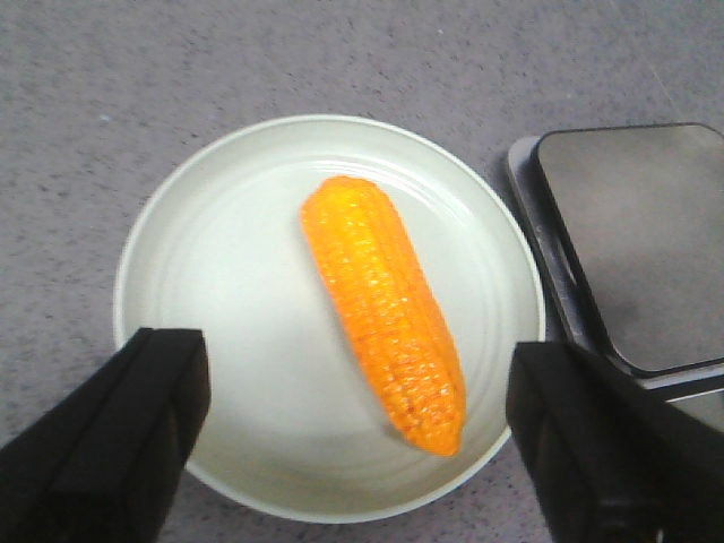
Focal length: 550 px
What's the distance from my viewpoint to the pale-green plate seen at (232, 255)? 280 millimetres.
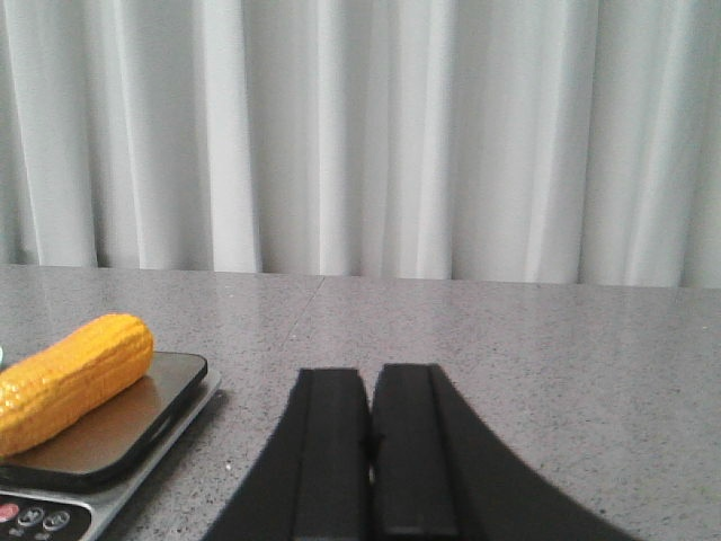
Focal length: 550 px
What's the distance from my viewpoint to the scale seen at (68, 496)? 296 millimetres.
